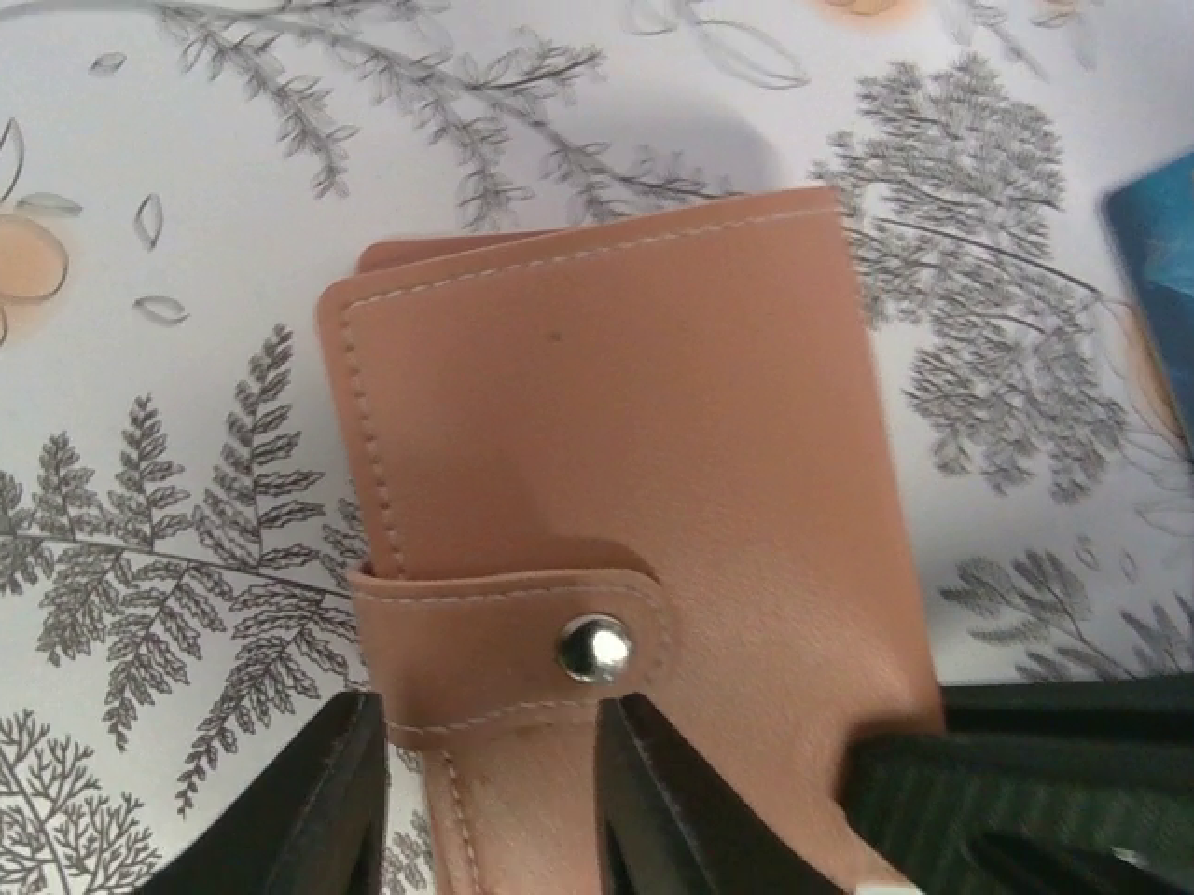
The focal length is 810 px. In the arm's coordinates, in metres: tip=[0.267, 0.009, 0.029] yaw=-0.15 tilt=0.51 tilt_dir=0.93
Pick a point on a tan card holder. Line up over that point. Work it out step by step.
Tan card holder: pixel (605, 381)
Spot straight below the gripper: (479, 716)
Gap right in the picture ≈ 0.017 m
Gap up in the picture ≈ 0.043 m
Picture right, in the arm's axes = (cos(yaw), sin(yaw)) = (cos(-0.15), sin(-0.15)) = (0.989, -0.149)
Picture up, in the arm's axes = (-sin(yaw), cos(yaw)) = (0.149, 0.989)
Move = gap right · picture right + gap up · picture up = 0.017 · (0.989, -0.149) + 0.043 · (0.149, 0.989) = (0.023, 0.040) m
New position = tip + move = (0.267, 0.009) + (0.023, 0.040) = (0.290, 0.049) m
Distance to move = √(0.023² + 0.040²) = 0.046 m
Already lined up (within 0.02 m)? 0.046 ≥ 0.02, so no
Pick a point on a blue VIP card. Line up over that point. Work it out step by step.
Blue VIP card: pixel (1187, 215)
Spot straight below the gripper: (479, 716)
Gap right in the picture ≈ 0.146 m
Gap up in the picture ≈ 0.077 m
Picture right, in the arm's axes = (cos(yaw), sin(yaw)) = (cos(-0.15), sin(-0.15)) = (0.989, -0.149)
Picture up, in the arm's axes = (-sin(yaw), cos(yaw)) = (0.149, 0.989)
Move = gap right · picture right + gap up · picture up = 0.146 · (0.989, -0.149) + 0.077 · (0.149, 0.989) = (0.156, 0.054) m
New position = tip + move = (0.267, 0.009) + (0.156, 0.054) = (0.423, 0.063) m
Distance to move = √(0.156² + 0.054²) = 0.165 m
Already lined up (within 0.02 m)? 0.165 ≥ 0.02, so no
